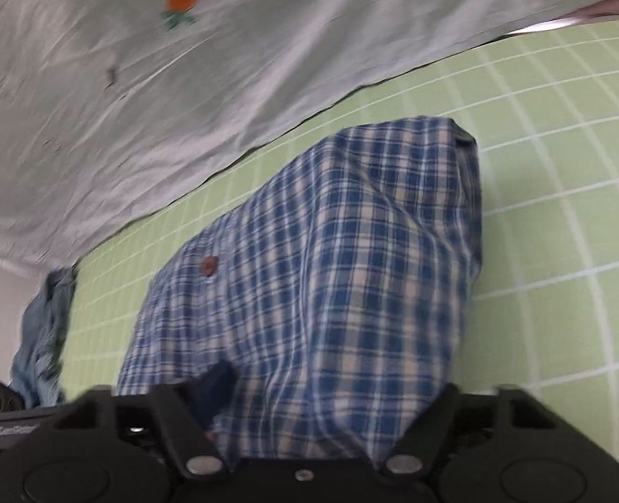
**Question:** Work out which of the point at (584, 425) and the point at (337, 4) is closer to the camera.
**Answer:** The point at (584, 425).

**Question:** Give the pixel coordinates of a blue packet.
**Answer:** Not in frame.

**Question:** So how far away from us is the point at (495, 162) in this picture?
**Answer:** ~180 mm.

